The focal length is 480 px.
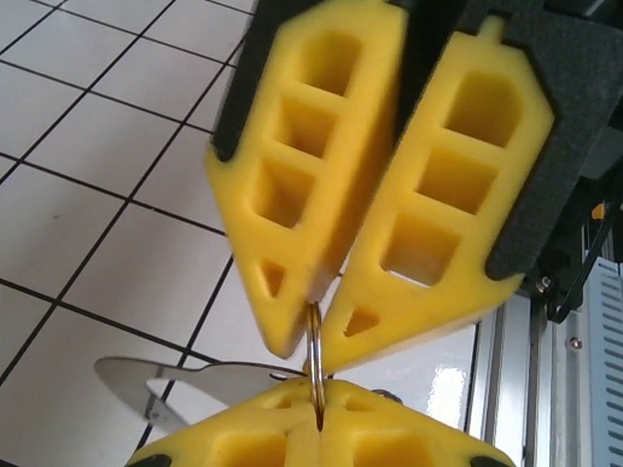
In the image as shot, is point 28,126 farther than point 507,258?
Yes

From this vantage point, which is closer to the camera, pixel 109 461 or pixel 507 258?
pixel 507 258

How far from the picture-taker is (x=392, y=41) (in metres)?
0.08

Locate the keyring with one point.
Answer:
(314,350)

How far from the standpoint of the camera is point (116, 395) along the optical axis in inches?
12.09

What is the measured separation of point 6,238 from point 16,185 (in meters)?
0.05

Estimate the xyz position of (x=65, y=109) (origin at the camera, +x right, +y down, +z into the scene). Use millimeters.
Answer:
(-227, -115, 436)

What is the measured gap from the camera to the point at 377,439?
0.07 m

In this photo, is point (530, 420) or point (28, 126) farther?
point (28, 126)

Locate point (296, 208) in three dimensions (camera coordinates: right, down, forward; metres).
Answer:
(-0.003, -0.005, 0.094)

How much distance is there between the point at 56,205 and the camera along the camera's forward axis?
37.8cm

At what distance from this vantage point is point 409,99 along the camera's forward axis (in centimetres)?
9.2

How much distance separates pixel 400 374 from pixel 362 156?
293 millimetres

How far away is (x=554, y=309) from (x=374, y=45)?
37.2 cm

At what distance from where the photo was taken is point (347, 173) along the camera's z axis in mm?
79

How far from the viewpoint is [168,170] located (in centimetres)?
41.4

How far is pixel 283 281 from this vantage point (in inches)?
3.26

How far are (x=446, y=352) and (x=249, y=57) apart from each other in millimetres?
321
